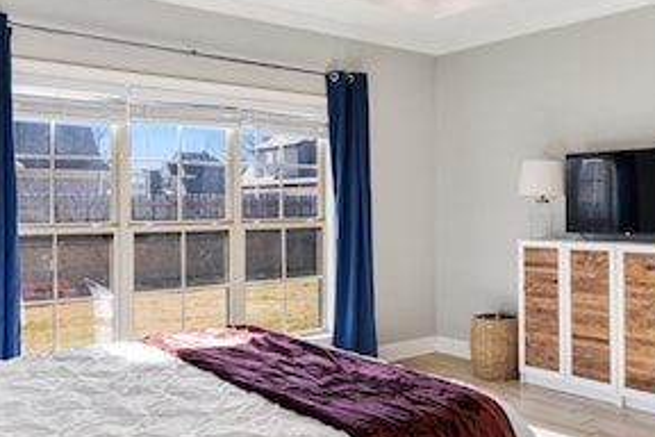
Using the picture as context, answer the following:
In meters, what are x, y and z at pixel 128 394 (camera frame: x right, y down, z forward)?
(-0.70, 0.63, 2.60)

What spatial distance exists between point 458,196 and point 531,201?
0.75 m

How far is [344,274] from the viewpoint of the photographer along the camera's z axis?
17.6 feet

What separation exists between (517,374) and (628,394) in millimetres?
999

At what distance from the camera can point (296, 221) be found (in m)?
5.46

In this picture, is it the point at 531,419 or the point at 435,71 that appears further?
the point at 435,71

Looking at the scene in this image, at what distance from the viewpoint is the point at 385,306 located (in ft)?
18.9

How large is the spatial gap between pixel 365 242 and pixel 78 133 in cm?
215

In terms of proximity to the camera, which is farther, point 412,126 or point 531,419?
point 412,126

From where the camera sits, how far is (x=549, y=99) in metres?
5.12

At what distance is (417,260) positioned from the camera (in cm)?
596

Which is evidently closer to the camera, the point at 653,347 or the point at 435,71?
the point at 653,347

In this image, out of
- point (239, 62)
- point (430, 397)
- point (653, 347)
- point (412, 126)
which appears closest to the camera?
point (430, 397)

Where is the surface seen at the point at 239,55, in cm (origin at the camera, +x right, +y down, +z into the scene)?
(-59, -113, 496)

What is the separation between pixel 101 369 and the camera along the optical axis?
9.50 feet

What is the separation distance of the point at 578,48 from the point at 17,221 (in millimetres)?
3824

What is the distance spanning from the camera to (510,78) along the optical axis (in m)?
5.41

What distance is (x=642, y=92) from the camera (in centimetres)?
452

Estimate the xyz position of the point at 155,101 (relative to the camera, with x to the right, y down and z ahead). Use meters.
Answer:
(-1.09, -0.76, 4.68)

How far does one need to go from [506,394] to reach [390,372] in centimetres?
235

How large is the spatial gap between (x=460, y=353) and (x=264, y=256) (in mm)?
1914

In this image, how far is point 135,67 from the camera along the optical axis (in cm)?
452

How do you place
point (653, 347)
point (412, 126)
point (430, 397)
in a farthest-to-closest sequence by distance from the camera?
point (412, 126)
point (653, 347)
point (430, 397)
